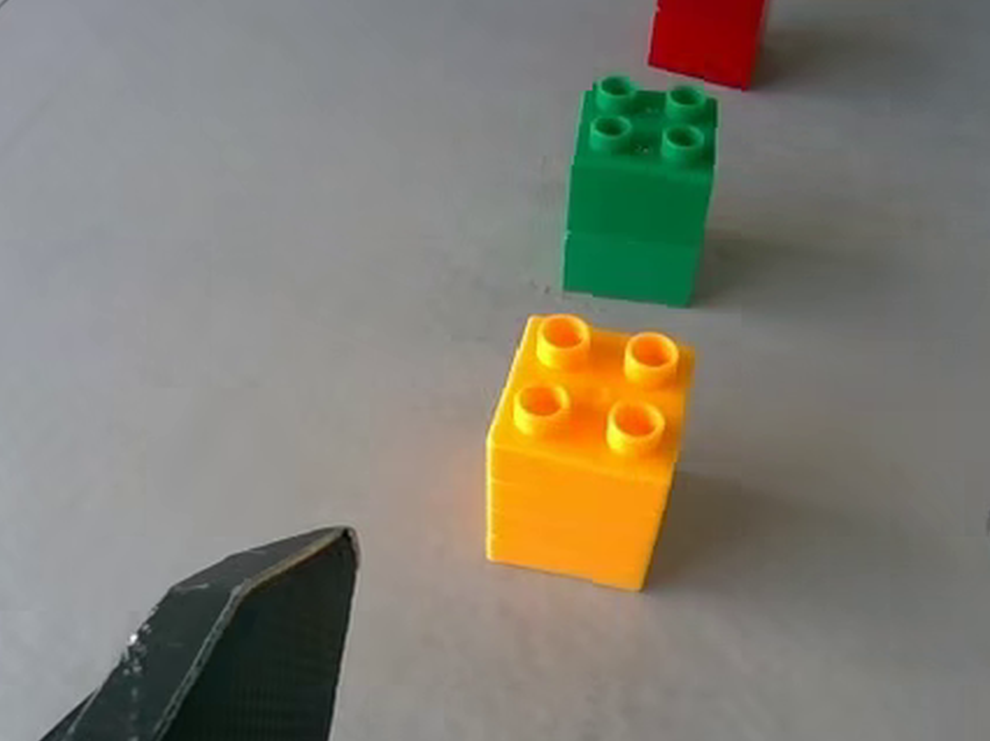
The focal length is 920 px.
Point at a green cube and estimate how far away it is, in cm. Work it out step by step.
Position in the image: (647, 140)
Edges: (634, 237), (653, 91)
Apparent size = √((653 - 634)² + (237 - 91)²) = 147 px
True size ≈ 3.2 cm
Depth = focal length × true size / apparent size = 920 × 3.2 / 147 = 20.0 cm
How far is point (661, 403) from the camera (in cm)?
15.3
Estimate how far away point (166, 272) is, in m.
0.211
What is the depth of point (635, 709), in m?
0.159
